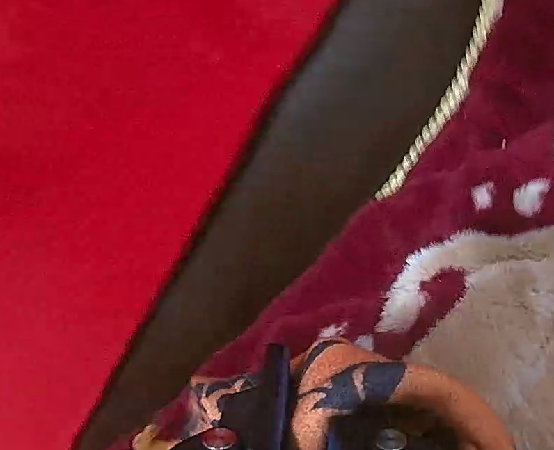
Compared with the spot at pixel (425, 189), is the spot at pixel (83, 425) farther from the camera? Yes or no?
yes
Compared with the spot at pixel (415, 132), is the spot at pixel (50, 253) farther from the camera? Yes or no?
yes
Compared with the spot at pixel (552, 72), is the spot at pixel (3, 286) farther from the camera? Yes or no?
yes
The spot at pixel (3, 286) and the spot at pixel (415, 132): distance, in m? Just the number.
0.348
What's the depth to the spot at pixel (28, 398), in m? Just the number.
0.350
